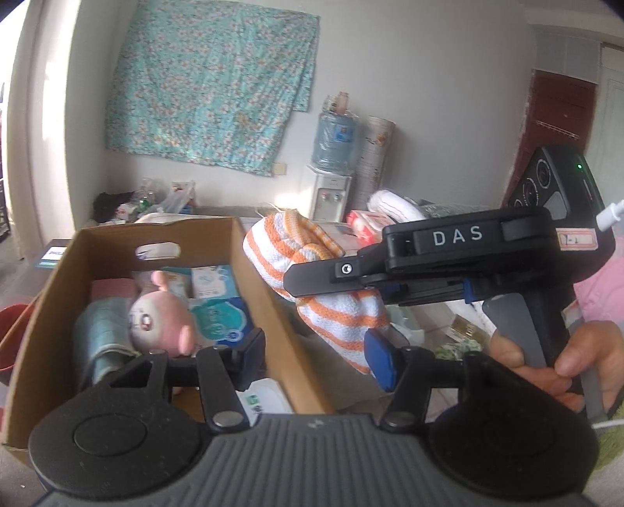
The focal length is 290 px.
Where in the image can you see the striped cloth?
(296, 250)

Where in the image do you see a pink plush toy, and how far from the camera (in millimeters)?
(160, 316), 303 millimeters

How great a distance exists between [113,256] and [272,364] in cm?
34.7

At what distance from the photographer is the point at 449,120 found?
6.663ft

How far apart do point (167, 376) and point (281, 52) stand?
6.567ft

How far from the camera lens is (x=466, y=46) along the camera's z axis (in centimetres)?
168.1

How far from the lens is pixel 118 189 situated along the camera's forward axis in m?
1.628

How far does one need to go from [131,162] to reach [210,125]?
0.590 meters

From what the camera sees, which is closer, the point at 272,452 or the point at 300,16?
the point at 272,452

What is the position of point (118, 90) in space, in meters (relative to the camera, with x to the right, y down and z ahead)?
(-1.233, -1.095, 1.272)

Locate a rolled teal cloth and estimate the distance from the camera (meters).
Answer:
[98, 339], 0.256 meters

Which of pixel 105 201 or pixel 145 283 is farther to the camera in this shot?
pixel 105 201

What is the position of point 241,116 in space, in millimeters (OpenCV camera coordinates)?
(-476, -957, 1672)

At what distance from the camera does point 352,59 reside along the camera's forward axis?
5.308ft

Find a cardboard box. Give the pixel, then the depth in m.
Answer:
[156, 234], 0.439 m

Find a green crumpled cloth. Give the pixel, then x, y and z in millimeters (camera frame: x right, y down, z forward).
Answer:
(456,347), at (244, 142, 445)

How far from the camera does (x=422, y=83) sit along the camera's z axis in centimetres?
180.5

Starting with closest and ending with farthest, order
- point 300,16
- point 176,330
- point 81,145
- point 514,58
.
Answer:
point 176,330 → point 81,145 → point 300,16 → point 514,58

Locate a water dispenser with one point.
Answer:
(332,187)

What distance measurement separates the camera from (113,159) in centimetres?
150.1

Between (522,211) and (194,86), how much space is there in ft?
6.338

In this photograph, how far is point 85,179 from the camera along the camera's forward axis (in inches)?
48.76

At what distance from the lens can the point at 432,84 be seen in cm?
182.1
